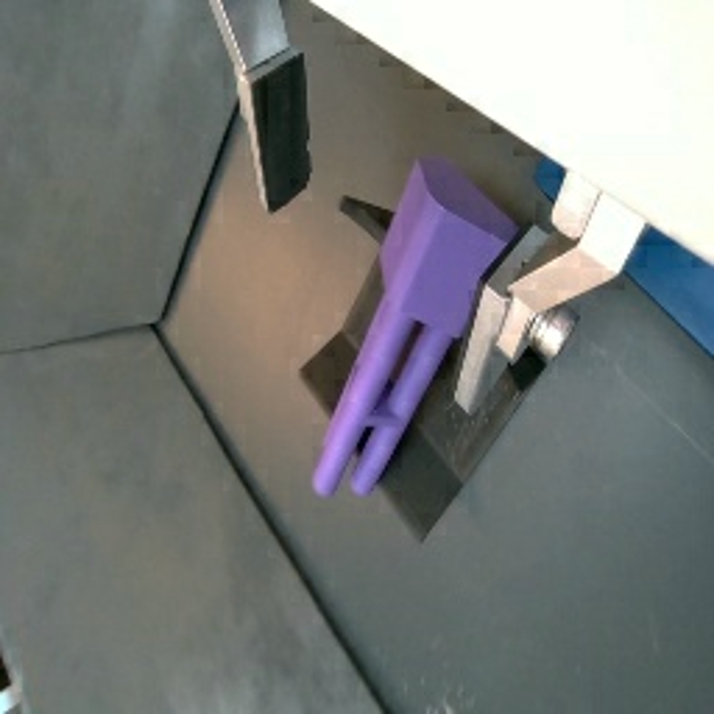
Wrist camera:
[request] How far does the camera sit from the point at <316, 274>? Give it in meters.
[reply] 0.340 m
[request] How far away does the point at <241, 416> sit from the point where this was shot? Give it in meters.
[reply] 0.396 m
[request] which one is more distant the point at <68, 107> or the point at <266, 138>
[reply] the point at <68, 107>
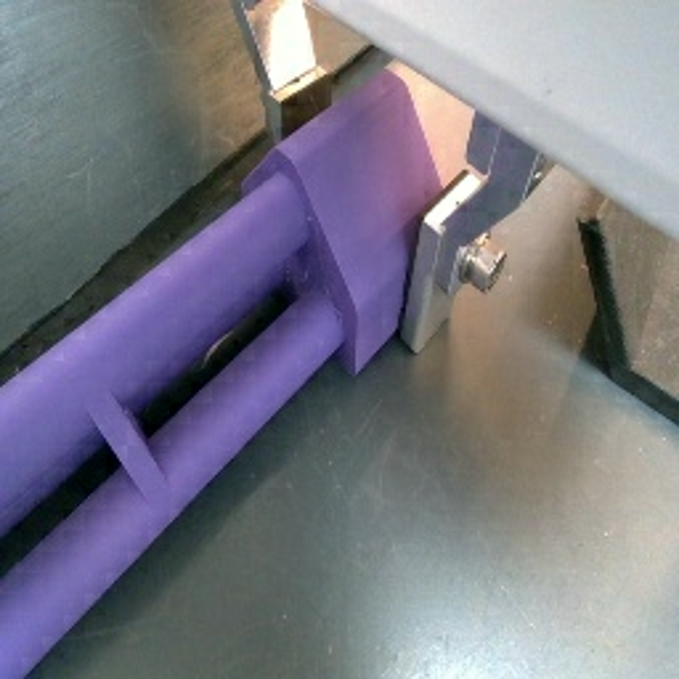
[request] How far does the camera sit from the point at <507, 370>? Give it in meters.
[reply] 0.133 m
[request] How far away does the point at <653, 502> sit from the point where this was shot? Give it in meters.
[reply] 0.113 m
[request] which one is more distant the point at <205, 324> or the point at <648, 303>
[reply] the point at <648, 303>
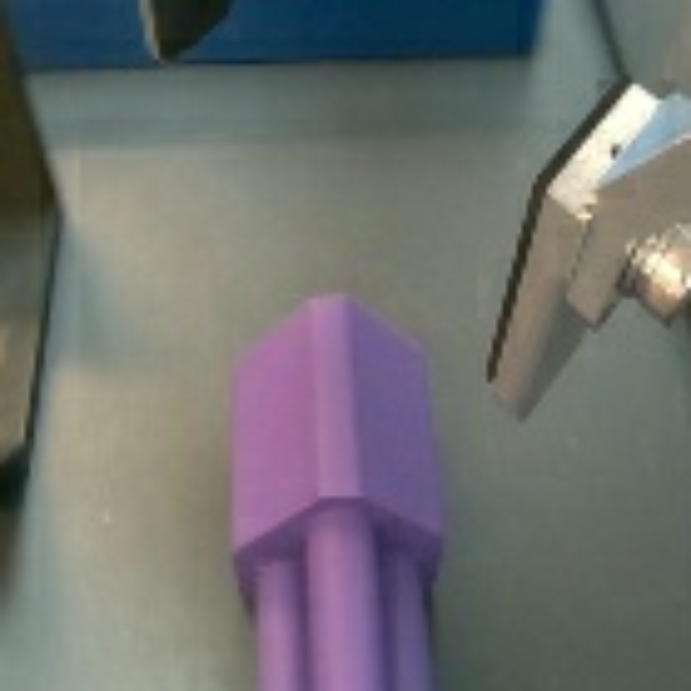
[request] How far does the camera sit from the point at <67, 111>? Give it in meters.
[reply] 0.291 m
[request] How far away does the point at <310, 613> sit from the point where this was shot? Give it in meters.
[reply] 0.170 m
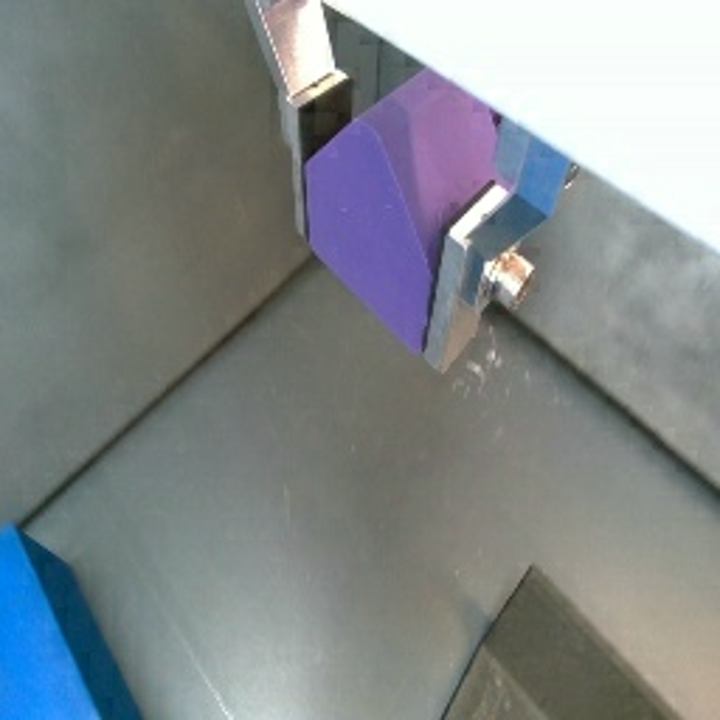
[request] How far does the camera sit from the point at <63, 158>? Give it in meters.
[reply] 0.232 m
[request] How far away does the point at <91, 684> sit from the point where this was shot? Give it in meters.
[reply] 0.172 m
